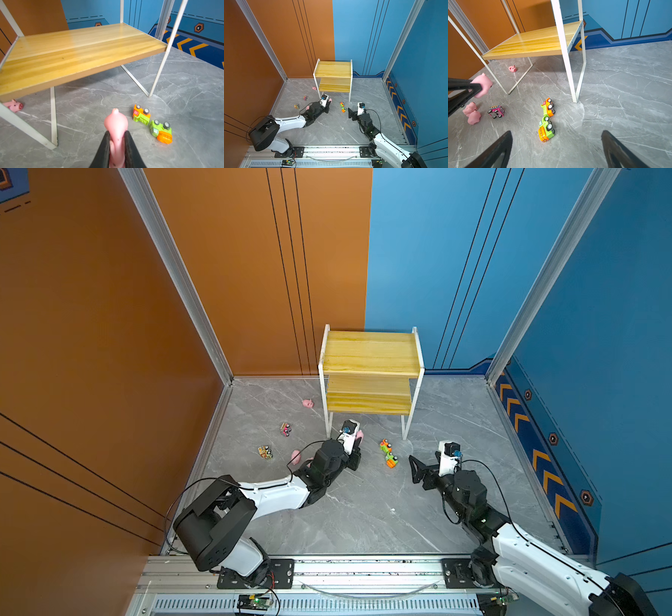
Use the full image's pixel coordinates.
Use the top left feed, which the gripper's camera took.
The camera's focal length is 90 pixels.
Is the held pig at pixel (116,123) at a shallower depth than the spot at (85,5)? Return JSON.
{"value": true}
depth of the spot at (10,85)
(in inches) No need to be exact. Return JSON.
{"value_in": 5}
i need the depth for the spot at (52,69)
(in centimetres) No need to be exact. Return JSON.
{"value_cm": 14}
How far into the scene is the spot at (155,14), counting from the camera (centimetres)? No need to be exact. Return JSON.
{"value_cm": 58}
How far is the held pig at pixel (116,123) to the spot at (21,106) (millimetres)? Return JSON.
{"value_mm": 334}
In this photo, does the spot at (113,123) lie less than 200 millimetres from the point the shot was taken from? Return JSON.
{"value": true}
